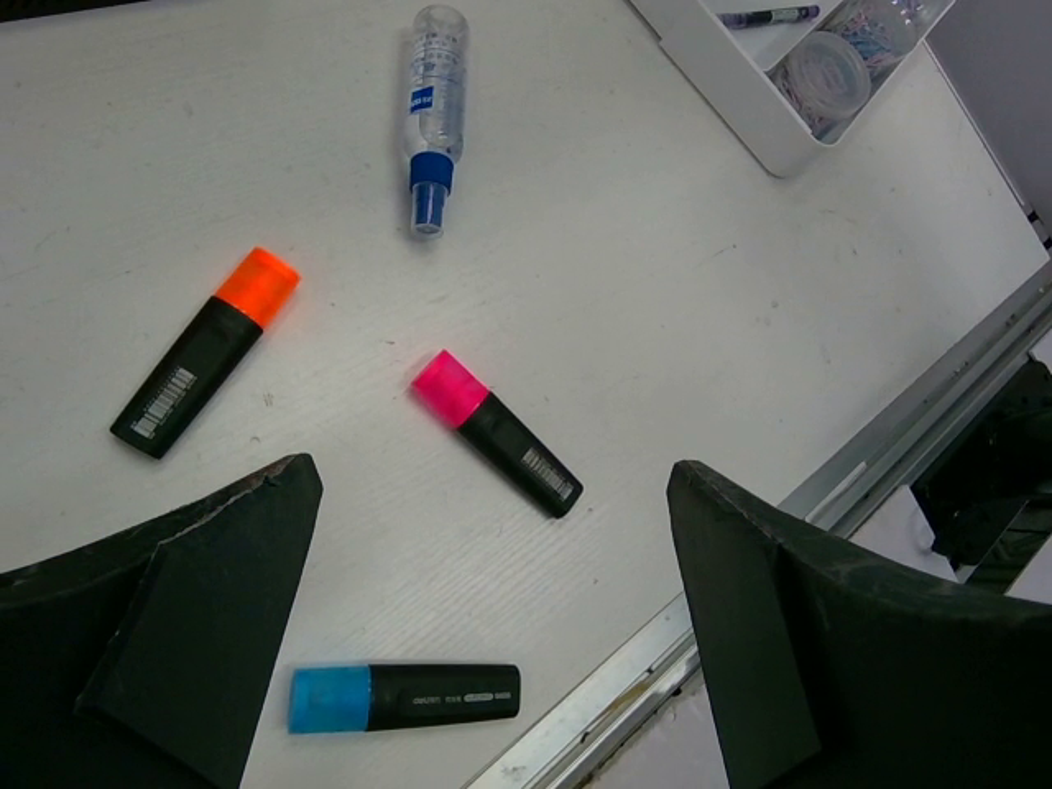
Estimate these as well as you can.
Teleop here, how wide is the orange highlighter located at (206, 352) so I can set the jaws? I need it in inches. roughly 1.0 in
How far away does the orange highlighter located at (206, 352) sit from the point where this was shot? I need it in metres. The depth is 0.282 m.
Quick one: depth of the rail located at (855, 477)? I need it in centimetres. It's 43.3 cm away.
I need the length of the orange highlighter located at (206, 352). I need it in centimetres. Around 10.5 cm long.
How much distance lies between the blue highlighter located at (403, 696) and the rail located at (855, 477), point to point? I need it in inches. My estimate is 12.9 in.
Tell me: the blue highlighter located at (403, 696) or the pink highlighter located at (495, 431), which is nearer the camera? The nearer one is the blue highlighter.
